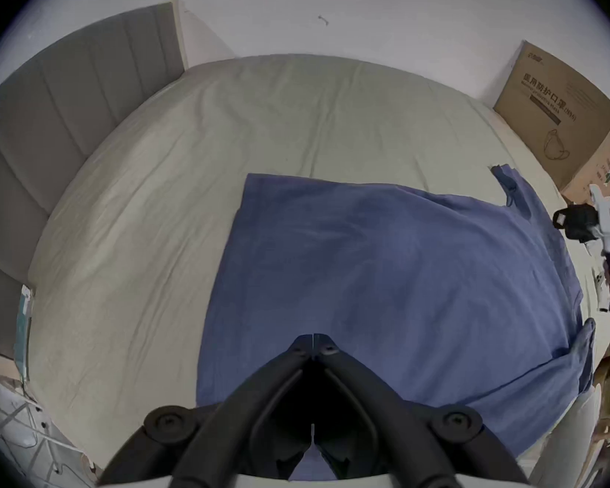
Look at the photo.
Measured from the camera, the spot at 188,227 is 20.1 centimeters away.
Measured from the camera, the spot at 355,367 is 7.4 centimeters away.
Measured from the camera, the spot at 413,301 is 17.0 centimeters away.
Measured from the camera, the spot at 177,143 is 27.8 centimeters away.
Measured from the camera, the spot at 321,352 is 8.6 centimeters away.
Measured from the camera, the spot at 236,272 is 17.8 centimeters away.
